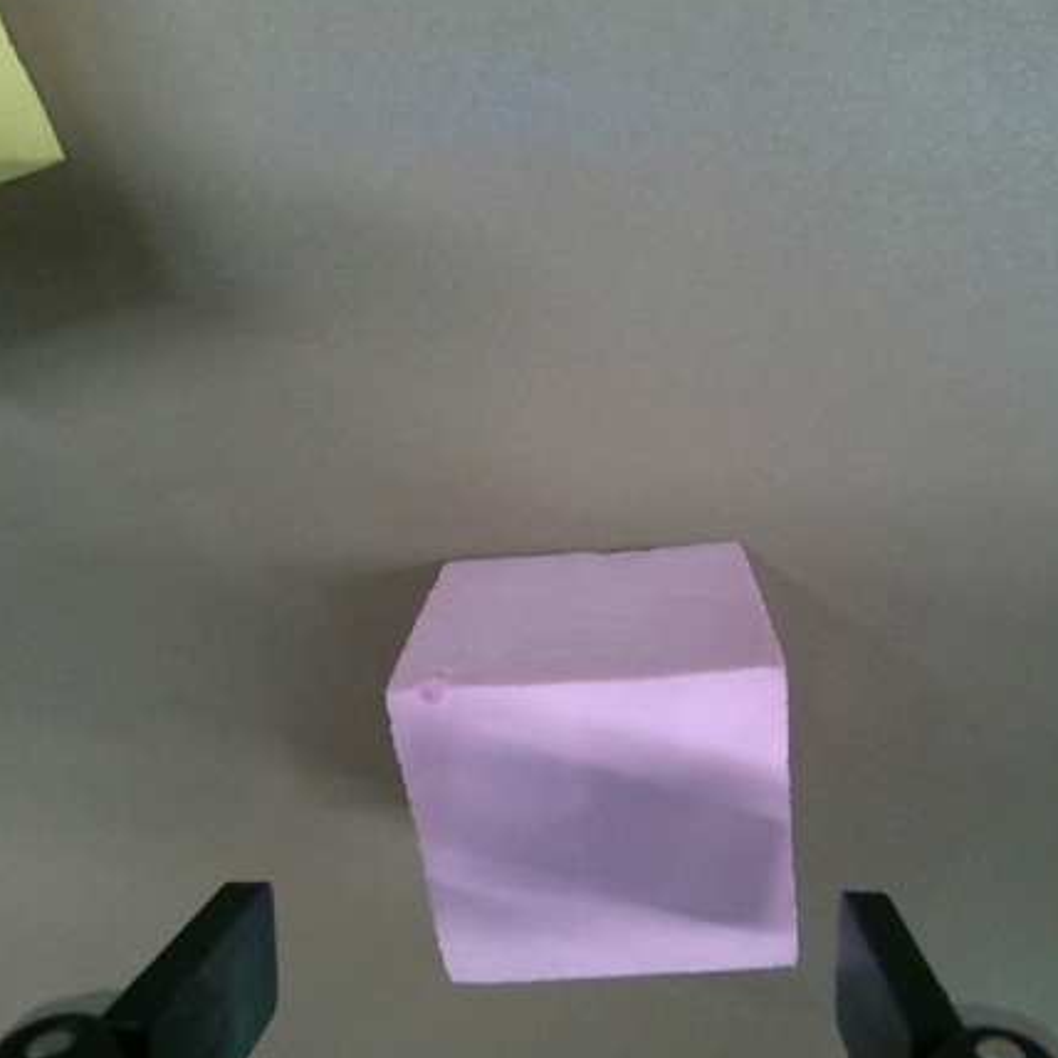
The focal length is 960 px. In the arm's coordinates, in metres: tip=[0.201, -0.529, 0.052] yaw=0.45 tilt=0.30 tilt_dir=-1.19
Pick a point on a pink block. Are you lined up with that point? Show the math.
Pink block: pixel (599, 765)
Spot straight below the gripper: (558, 938)
Offset right in the image ≈ 0.008 m
Offset up in the image ≈ 0.036 m
Image right, in the arm's axes = (cos(yaw), sin(yaw)) = (cos(0.45), sin(0.45)) = (0.900, 0.435)
Image up, in the arm's axes = (-sin(yaw), cos(yaw)) = (-0.435, 0.900)
Move = offset right * image right + offset up * image up = 0.008 * (0.900, 0.435) + 0.036 * (-0.435, 0.900) = (-0.008, 0.036) m
Goal = tip + move = (0.201, -0.529) + (-0.008, 0.036) = (0.193, -0.493) m
Distance to move = sqrt((-0.008)^2 + 0.036^2) = 0.037 m
Lined up (within 0.02 m)? 0.037 >= 0.02, so no
